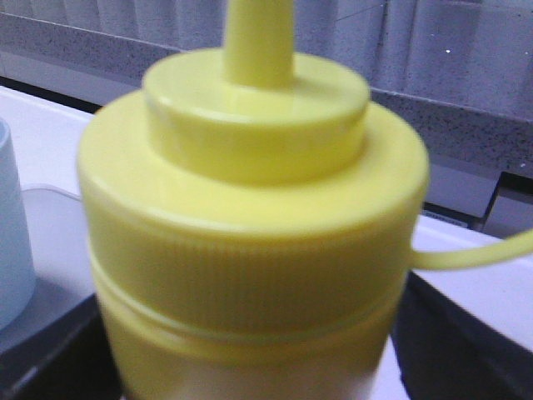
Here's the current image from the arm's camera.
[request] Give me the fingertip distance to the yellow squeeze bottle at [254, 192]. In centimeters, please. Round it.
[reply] It measures 7 centimeters.
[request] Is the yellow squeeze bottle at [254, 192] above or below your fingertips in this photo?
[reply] In the photo, the yellow squeeze bottle at [254, 192] is above the fingertips.
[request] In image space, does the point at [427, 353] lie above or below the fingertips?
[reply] The point at [427, 353] appears below the fingertips in the picture.
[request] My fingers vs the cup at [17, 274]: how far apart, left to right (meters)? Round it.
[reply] 0.11 meters to the left, roughly.
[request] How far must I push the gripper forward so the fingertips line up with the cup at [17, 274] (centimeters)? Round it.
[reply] Around 6 centimeters forward.
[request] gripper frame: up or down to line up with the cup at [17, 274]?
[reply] It's down in the gripper's frame.
